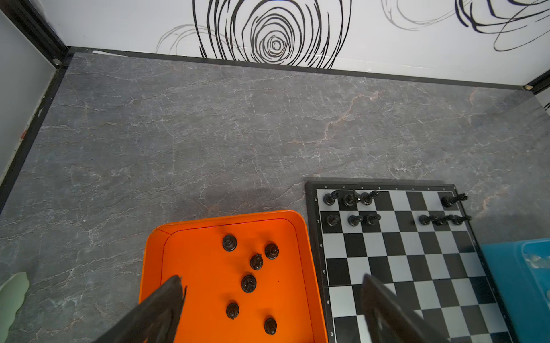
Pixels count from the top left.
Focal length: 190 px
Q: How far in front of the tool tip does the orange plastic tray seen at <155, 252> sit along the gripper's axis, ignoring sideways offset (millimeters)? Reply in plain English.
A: The fingertips would draw level with the orange plastic tray seen at <155, 252> after a forward move of 104 millimeters.
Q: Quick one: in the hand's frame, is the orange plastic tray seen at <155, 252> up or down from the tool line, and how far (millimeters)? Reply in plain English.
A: For the arm to point straight at the orange plastic tray seen at <155, 252>, its up/down shift in the gripper frame is 90 millimeters down.
